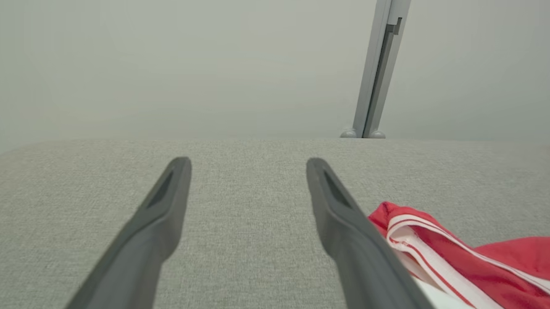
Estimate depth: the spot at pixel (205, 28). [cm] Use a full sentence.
The picture puts the spot at pixel (205, 28) at a depth of 60.8 cm.
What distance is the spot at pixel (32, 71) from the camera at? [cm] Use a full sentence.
By my estimate, the spot at pixel (32, 71) is 63.0 cm from the camera.
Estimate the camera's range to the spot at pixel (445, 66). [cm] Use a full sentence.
From the viewpoint of this photo, the spot at pixel (445, 66) is 67.5 cm away.
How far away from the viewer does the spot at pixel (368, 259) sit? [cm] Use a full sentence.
Seen from the camera, the spot at pixel (368, 259) lies at a depth of 6.9 cm.
